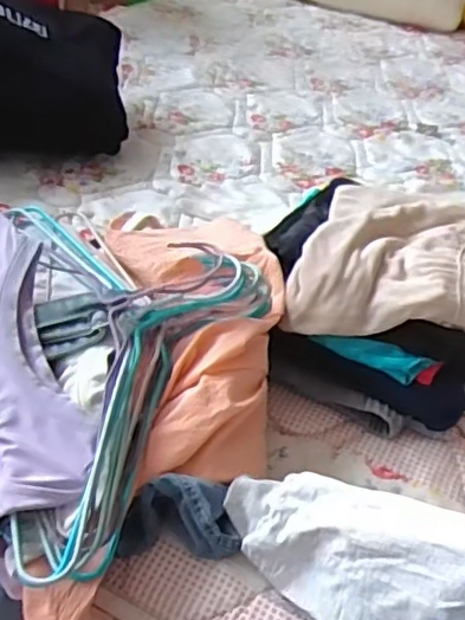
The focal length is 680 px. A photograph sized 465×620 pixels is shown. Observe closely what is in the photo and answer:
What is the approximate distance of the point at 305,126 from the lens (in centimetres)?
113.8

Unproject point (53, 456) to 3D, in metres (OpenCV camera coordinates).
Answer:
(-0.128, 0.105, 0.469)

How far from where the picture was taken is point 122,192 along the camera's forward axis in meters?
0.894

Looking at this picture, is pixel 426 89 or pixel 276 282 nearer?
pixel 276 282

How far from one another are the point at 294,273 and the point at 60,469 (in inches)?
10.95

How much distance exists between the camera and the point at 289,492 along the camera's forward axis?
0.484 metres

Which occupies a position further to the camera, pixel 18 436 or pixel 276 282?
pixel 276 282

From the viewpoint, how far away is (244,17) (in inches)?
57.95

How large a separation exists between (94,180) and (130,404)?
466mm

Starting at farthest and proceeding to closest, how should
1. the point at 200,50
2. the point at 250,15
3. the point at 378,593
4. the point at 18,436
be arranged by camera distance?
the point at 250,15 → the point at 200,50 → the point at 18,436 → the point at 378,593

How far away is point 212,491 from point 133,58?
0.898 metres

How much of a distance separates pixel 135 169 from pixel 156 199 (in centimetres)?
7.4

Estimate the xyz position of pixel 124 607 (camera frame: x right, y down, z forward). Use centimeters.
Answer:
(-7.8, 21.5, 45.8)

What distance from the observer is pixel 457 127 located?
1230 millimetres

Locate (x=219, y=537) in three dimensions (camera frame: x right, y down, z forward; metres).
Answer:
(-0.010, 0.170, 0.487)

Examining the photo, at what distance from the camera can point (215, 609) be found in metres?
0.465

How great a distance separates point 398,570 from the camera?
0.427m

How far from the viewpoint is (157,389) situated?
0.543 m

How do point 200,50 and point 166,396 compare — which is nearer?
point 166,396

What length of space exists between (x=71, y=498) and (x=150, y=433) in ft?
0.277

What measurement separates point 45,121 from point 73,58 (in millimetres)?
91

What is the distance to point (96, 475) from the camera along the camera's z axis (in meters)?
0.458

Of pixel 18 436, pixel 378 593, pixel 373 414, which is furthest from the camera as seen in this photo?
pixel 373 414
